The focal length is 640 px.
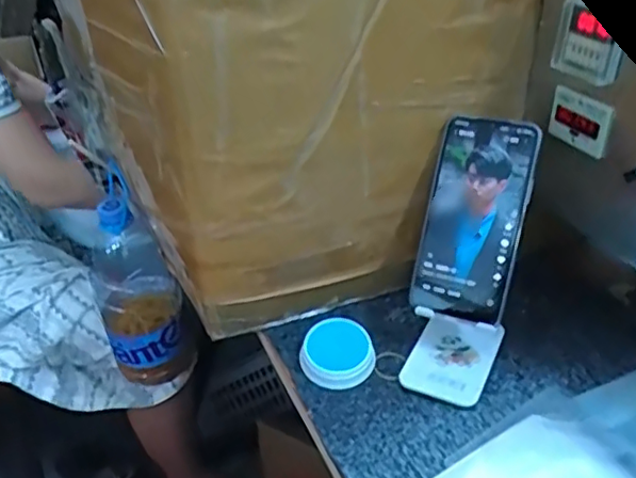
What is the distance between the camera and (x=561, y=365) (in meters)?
0.54

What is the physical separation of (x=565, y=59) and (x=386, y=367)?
285 millimetres

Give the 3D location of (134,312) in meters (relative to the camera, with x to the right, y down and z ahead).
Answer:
(-0.219, 0.087, 0.760)

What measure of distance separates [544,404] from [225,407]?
0.85 meters

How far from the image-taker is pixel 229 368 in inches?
47.11

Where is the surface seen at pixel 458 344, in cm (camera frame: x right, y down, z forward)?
(12.3, 9.2, 55.7)

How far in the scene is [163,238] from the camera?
2.361 ft

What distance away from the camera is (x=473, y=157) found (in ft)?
1.69

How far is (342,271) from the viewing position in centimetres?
58.8

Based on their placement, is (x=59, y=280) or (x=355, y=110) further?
(x=59, y=280)

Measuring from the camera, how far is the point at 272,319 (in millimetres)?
597

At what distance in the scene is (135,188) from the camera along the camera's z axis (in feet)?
2.09

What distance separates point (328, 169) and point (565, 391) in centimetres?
26.6

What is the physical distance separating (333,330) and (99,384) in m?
0.56

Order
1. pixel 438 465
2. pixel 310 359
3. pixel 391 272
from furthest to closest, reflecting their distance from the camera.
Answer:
1. pixel 391 272
2. pixel 310 359
3. pixel 438 465

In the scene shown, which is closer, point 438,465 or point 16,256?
point 438,465

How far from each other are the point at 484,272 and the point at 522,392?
0.10m

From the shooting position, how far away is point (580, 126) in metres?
0.50

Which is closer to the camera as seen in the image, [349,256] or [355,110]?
[355,110]

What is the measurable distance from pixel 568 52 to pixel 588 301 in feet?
0.88

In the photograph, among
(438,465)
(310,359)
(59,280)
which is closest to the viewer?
(438,465)

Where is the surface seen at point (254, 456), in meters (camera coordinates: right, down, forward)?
(-0.123, 0.418, 1.224)

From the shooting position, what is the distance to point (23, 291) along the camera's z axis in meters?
0.91
